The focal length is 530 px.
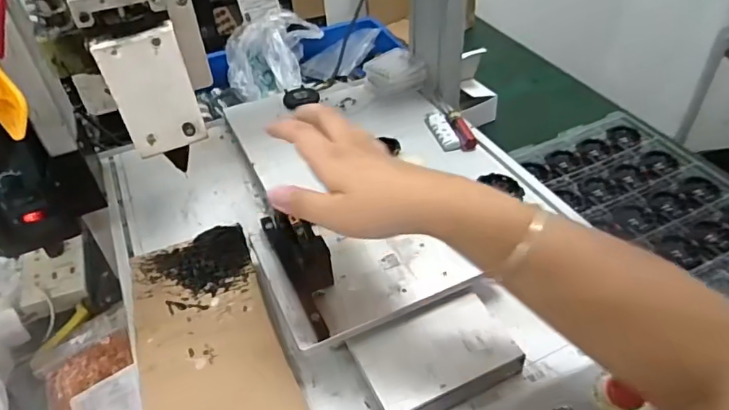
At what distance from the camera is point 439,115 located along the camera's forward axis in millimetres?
707

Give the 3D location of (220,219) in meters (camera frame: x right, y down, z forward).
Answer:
(-0.161, 0.017, 0.596)

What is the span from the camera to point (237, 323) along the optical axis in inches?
18.78

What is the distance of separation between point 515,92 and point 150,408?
0.874 m

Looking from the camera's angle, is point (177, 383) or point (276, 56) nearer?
point (177, 383)

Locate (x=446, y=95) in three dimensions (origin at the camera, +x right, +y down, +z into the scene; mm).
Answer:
(116, -153, 748)

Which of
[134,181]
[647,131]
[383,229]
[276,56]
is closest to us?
[383,229]

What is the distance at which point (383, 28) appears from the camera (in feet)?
3.584

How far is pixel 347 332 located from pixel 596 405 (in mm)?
206

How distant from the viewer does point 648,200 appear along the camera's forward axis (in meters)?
0.736

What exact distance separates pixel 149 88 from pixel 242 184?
25.6cm

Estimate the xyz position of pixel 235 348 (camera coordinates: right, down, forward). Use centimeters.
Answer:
(-11.1, 12.3, 45.8)

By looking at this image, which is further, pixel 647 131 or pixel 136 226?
pixel 647 131

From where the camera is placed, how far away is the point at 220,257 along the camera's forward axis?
530 millimetres

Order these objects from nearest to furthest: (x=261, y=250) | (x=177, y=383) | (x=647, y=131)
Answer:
1. (x=177, y=383)
2. (x=261, y=250)
3. (x=647, y=131)

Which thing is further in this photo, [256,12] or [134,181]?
[256,12]

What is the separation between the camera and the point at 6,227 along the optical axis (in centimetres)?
55.8

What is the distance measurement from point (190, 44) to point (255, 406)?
309mm

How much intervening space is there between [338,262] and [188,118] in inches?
6.91

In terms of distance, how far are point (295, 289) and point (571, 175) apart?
49.9cm

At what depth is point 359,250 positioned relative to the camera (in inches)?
19.28

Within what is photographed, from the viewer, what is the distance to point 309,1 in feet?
3.503

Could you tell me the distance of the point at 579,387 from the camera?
16.62 inches
